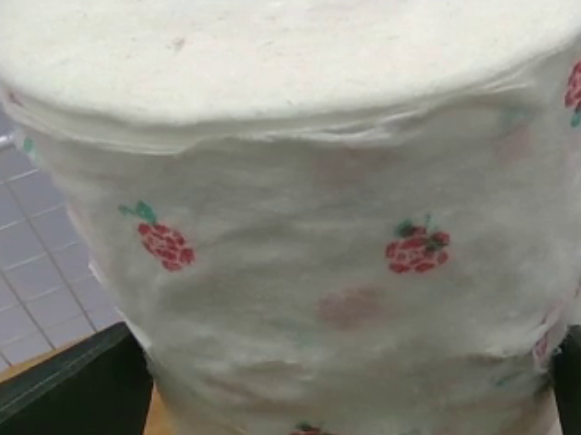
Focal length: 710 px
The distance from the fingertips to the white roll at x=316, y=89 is 79 millimeters.
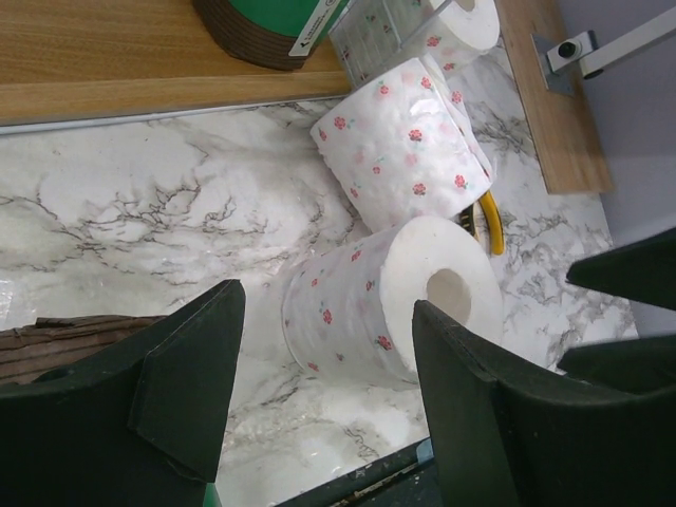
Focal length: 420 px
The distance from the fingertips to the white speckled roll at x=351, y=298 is 92 millimeters.
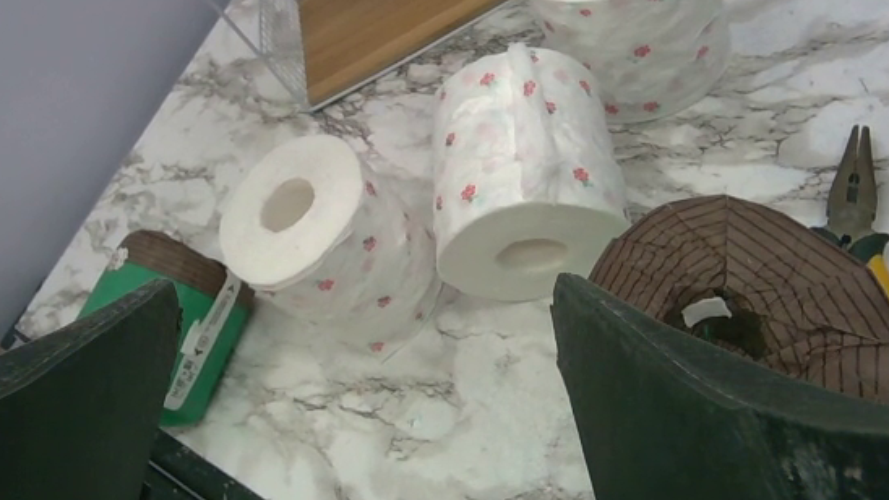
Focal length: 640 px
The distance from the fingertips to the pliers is 312 millimeters.
